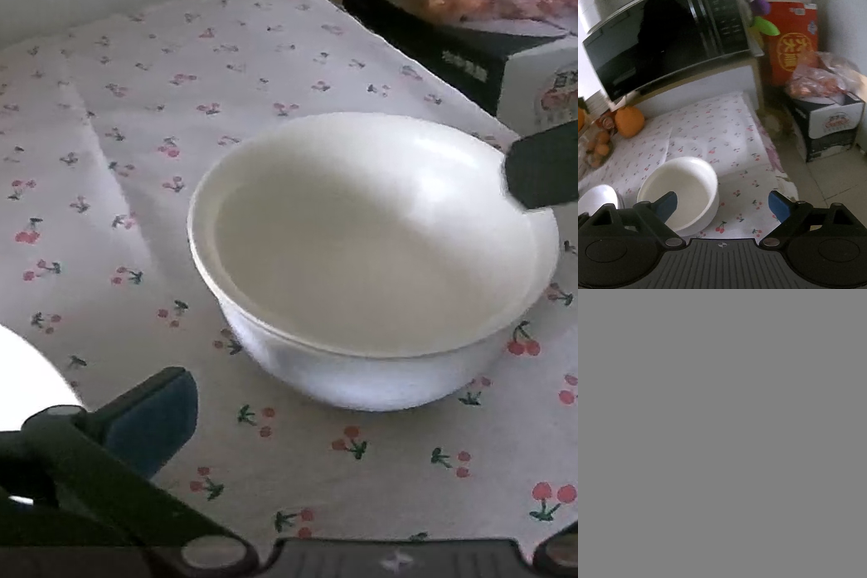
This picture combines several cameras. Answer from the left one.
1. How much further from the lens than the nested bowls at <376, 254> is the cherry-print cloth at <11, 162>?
approximately 81 mm
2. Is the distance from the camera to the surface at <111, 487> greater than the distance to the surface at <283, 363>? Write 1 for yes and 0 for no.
0
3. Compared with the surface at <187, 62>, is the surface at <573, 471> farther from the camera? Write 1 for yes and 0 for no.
0
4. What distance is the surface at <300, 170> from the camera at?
approximately 224 mm
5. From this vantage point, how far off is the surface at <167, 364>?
approximately 218 mm
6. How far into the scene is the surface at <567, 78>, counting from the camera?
approximately 597 mm
